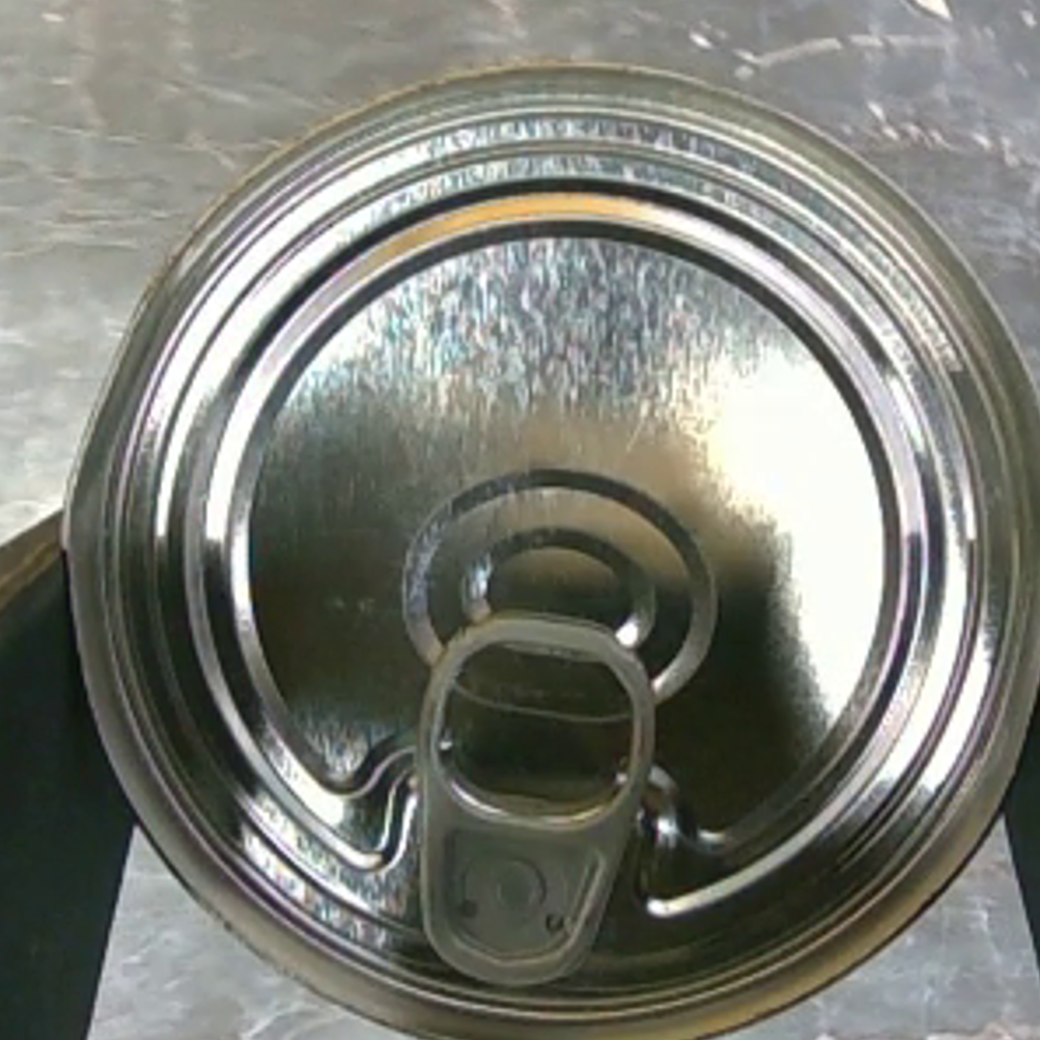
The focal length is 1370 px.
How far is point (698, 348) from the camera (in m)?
0.113
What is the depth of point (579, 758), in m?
0.106
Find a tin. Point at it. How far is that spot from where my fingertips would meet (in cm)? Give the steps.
Where the fingertips would meet: pixel (567, 520), depth ≈ 14.9 cm
Tin: pixel (565, 527), depth ≈ 11.2 cm
Forward = object depth - fingertip depth = 11.2 - 14.9 = -3.7 cm
Right of the fingertips ≈ 0.0 cm
Down from the fingertips ≈ -0.4 cm
Distance = sqrt(forward^2 + right^2 + down^2) = sqrt((-3.7)^2 + 0.0^2 + (-0.4)^2) = 3.7 cm
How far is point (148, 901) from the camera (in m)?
0.276
